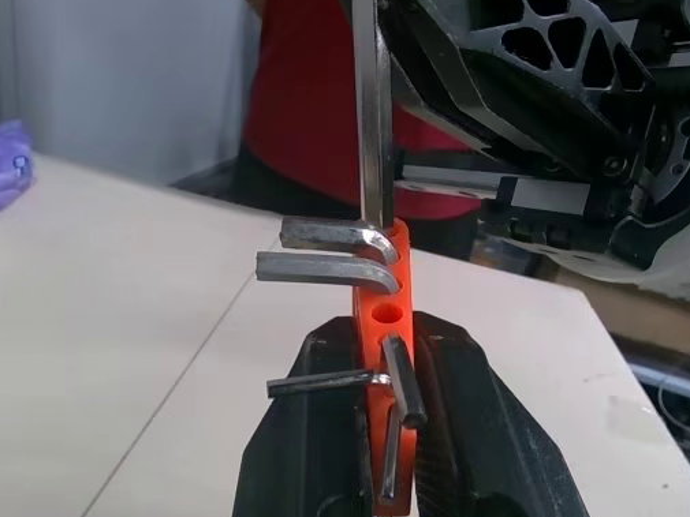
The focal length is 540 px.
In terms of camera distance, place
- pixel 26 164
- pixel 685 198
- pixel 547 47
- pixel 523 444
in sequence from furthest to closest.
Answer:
1. pixel 26 164
2. pixel 685 198
3. pixel 547 47
4. pixel 523 444

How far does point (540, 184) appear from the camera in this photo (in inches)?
4.38

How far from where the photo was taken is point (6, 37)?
844 mm

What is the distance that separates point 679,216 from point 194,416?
0.984 feet

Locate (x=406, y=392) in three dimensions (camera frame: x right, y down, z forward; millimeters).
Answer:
(8, 17, 67)

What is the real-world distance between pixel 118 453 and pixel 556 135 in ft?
0.957

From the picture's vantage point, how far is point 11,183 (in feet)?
1.738

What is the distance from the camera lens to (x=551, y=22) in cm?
8.8

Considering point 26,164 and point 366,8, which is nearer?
point 366,8

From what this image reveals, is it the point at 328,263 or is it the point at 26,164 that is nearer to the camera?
the point at 328,263

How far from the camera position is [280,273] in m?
0.075

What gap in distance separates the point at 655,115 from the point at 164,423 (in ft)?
1.008

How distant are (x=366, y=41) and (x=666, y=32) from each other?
0.071 meters

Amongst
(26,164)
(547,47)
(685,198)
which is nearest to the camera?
(547,47)

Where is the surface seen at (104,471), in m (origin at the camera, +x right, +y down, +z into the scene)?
(-0.132, 0.117, 0.284)

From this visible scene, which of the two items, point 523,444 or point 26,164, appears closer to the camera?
point 523,444

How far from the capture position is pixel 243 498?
0.059m

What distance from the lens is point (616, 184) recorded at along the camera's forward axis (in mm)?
106

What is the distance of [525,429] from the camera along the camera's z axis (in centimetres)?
6.7

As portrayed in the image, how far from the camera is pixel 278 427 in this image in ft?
0.215

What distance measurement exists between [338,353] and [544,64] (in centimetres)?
5.7

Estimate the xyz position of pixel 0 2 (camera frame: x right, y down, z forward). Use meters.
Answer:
(-0.527, -0.394, 0.823)

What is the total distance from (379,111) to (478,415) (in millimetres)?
43
